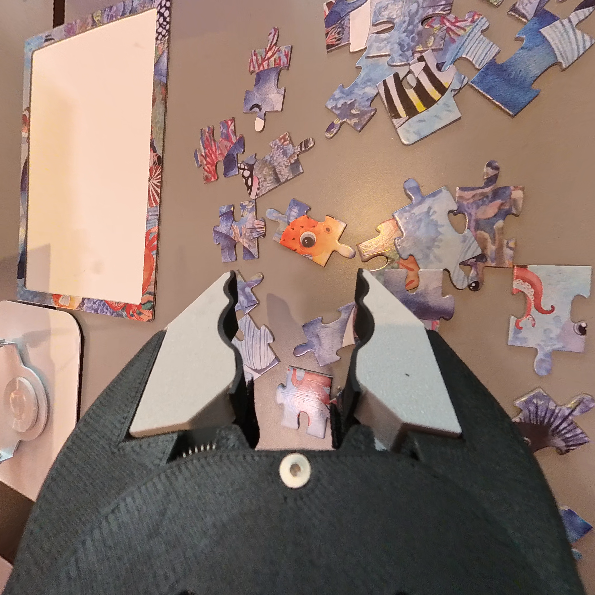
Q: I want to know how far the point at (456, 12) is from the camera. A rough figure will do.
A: 0.15 meters
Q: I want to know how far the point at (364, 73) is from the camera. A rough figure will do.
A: 0.17 meters
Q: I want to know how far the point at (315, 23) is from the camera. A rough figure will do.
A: 0.18 meters
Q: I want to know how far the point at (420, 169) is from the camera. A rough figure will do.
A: 0.16 meters
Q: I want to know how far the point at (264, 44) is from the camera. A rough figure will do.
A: 0.19 meters
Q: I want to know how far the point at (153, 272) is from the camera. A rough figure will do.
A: 0.23 meters
